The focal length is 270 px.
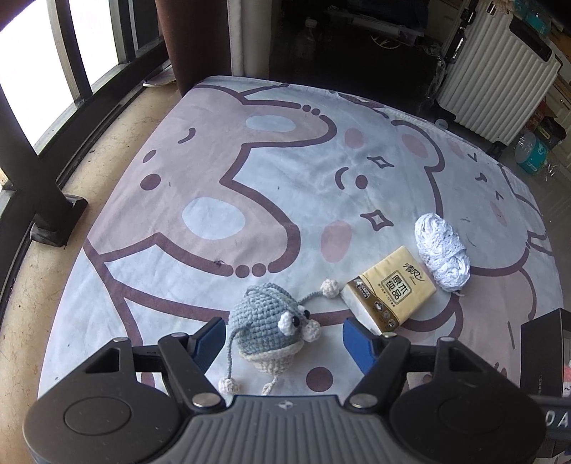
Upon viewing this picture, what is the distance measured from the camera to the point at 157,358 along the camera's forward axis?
0.285 feet

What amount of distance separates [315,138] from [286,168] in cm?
7.5

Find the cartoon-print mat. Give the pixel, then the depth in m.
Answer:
[250, 200], 0.262 m

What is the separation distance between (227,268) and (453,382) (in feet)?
0.646

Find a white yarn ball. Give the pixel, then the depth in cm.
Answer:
(443,250), 22.2 cm

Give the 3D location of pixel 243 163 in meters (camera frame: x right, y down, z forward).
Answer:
(-0.046, -0.109, 0.286)

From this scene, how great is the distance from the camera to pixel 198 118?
1.053ft

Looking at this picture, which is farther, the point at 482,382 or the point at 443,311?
the point at 443,311

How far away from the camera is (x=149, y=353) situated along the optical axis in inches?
3.41

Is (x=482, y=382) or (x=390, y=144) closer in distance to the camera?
(x=482, y=382)

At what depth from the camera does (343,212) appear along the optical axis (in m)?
0.267

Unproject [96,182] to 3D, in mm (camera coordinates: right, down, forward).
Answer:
(-295, -121, 327)

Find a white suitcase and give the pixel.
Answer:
(496, 82)

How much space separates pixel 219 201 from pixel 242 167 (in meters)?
0.053

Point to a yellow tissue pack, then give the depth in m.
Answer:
(391, 291), 0.205 m

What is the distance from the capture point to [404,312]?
7.81 inches

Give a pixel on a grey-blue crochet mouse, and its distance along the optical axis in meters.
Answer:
(271, 327), 0.164 meters

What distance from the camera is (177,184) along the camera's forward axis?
265 mm

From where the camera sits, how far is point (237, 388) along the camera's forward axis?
17.7cm

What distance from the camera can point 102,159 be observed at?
0.349 meters

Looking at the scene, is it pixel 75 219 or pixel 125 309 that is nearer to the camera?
pixel 125 309

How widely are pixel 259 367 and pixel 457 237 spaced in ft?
0.728
